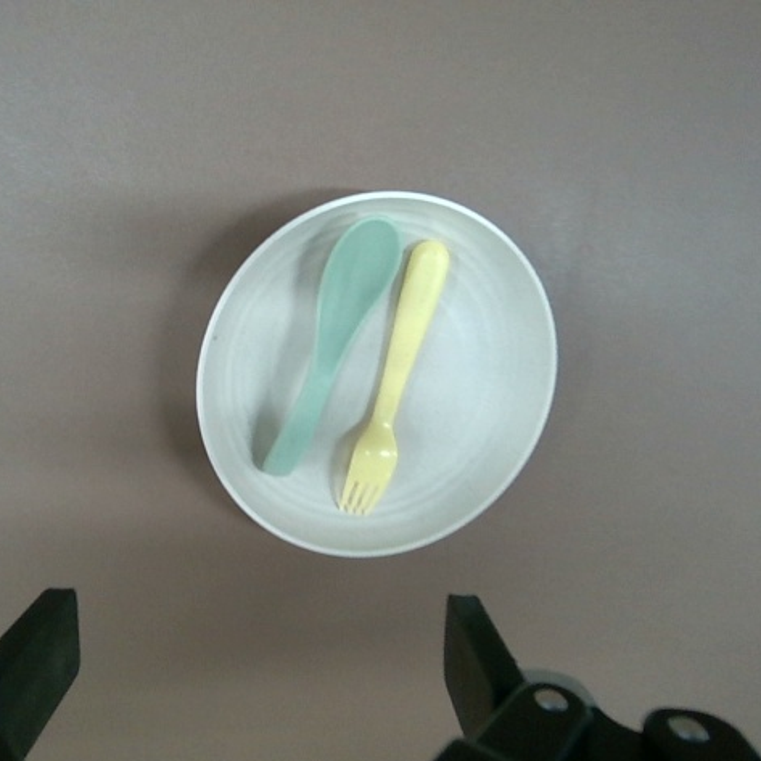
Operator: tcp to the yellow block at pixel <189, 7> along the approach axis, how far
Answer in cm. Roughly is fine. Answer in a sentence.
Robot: I can't tell, because I don't see any yellow block.
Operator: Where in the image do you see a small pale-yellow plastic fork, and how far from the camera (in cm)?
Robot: <394, 377>, 35 cm
